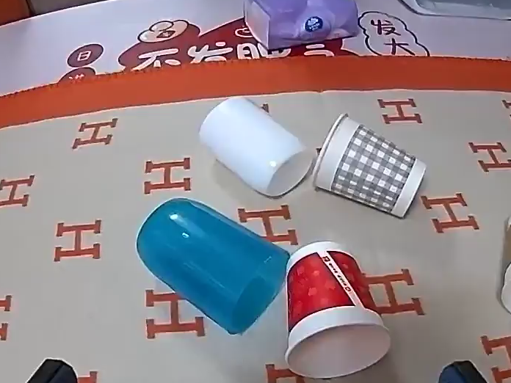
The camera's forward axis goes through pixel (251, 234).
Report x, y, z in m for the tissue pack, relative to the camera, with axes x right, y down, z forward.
0.065, -0.284, 0.528
